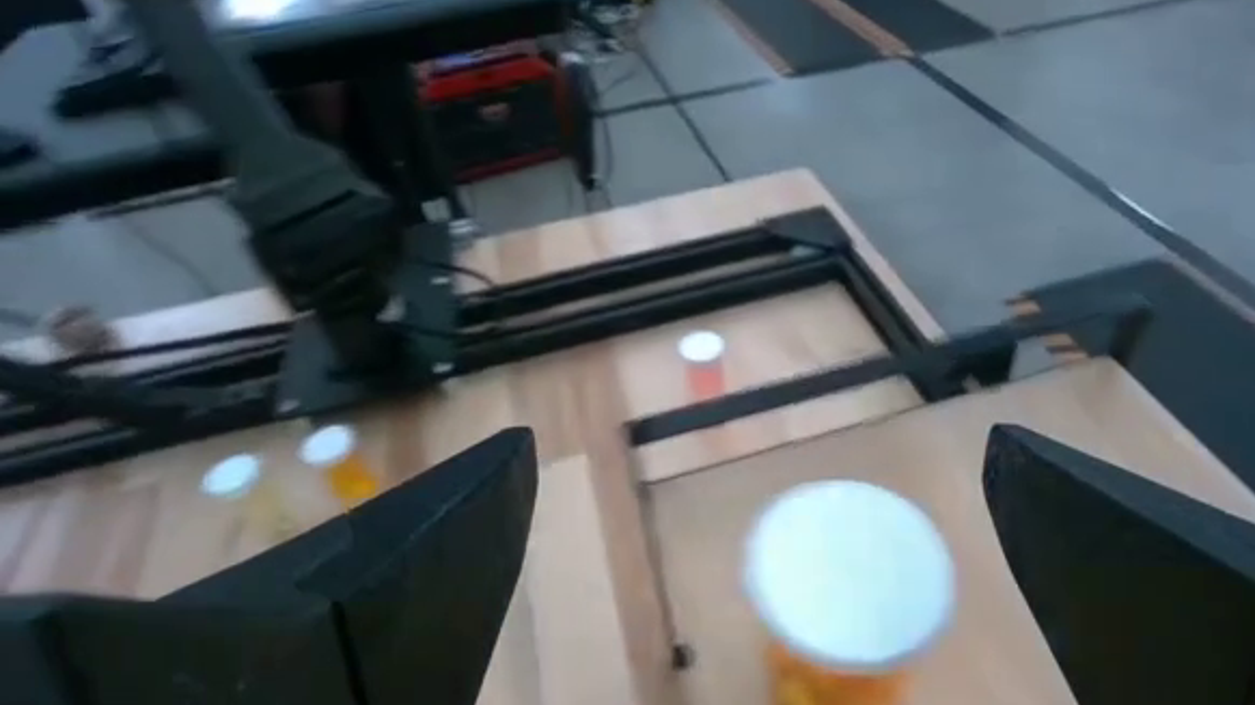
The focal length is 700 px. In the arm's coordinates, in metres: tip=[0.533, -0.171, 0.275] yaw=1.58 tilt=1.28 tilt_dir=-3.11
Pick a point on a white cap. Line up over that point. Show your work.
White cap: at (850, 568)
Going straight down, the gripper lands at: (776, 656)
Offset right in the image ≈ 0.018 m
Offset up in the image ≈ 0.018 m
Image right, in the arm's axes = (cos(yaw), sin(yaw)) = (cos(1.58), sin(1.58)) = (-0.009, 1.000)
Image up, in the arm's axes = (-sin(yaw), cos(yaw)) = (-1.000, -0.009)
Move = offset right × image right + offset up × image up = 0.018 × (-0.009, 1.000) + 0.018 × (-1.000, -0.009) = (-0.018, 0.018) m
Target = tip + move = (0.533, -0.171) + (-0.018, 0.018) = (0.515, -0.153) m
Distance to move = √((-0.018)² + 0.018²) = 0.025 m
Lined up to begin with (within 0.02 m)? 0.025 ≥ 0.02, so no
